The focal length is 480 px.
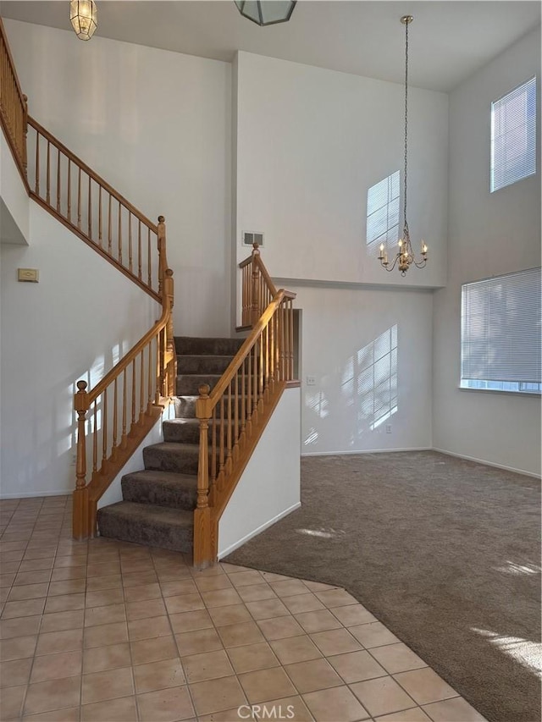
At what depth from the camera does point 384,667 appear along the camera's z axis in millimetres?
2312

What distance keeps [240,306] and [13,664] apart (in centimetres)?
515

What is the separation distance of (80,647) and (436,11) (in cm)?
754

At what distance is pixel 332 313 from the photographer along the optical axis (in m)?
7.67

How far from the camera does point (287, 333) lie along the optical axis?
4.74 meters

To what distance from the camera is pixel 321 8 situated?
604 centimetres

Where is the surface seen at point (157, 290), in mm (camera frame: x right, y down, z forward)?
(-1546, -961, 6582)

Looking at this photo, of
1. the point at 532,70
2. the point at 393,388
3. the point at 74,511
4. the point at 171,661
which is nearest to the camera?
the point at 171,661

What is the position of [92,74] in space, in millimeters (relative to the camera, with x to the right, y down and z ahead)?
(-2403, -3859, 6488)

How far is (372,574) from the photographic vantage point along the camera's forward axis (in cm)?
333

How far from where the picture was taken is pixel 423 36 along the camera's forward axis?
6.54m

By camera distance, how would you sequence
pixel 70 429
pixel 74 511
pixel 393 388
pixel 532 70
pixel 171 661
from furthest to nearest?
pixel 393 388 → pixel 532 70 → pixel 70 429 → pixel 74 511 → pixel 171 661

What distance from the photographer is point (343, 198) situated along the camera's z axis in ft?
24.3

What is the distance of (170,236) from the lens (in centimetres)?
691

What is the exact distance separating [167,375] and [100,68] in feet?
15.1

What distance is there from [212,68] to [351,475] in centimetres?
617

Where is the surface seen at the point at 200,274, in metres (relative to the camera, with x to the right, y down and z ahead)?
(-1.04, -1.27, 7.07)

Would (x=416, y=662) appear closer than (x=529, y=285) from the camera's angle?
Yes

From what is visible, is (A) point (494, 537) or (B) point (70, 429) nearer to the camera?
(A) point (494, 537)

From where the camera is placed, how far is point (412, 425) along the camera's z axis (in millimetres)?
8156

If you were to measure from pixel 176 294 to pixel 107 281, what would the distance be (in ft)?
5.09

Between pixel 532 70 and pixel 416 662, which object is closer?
pixel 416 662

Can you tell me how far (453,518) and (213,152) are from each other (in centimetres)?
584
